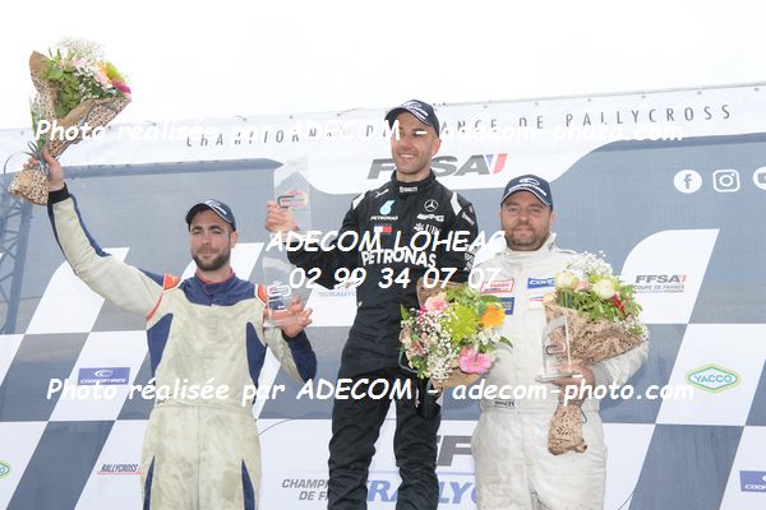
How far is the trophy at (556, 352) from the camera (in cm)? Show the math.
Opposite edges: (556, 316), (556, 380)
Actual size ≈ 18.7 cm
Size in pixels = 380 − 316 = 64 px
Focal length ≈ 1020 px
Distance from the camera = focal length × actual size ÷ size in pixels = 1020 × 18.7 ÷ 64 = 298.0 cm
